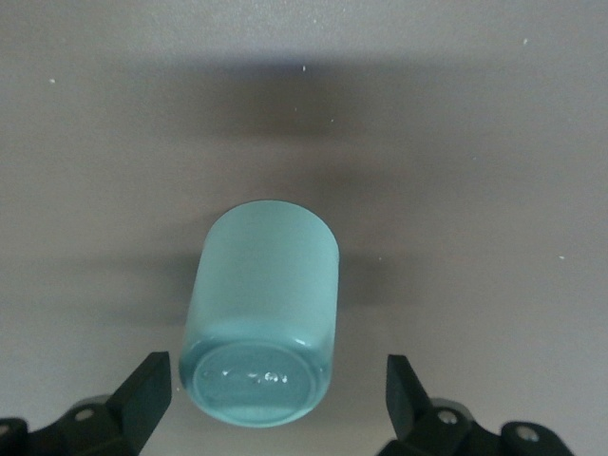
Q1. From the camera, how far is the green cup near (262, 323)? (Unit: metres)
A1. 0.121 m

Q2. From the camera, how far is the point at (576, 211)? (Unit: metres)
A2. 0.191 m

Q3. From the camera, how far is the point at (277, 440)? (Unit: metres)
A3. 0.280 m

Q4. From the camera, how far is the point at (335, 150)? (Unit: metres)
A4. 0.176 m

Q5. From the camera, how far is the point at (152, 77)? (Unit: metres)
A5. 0.160 m

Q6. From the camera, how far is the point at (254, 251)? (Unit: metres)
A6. 0.158 m

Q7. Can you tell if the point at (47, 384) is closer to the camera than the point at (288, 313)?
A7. no

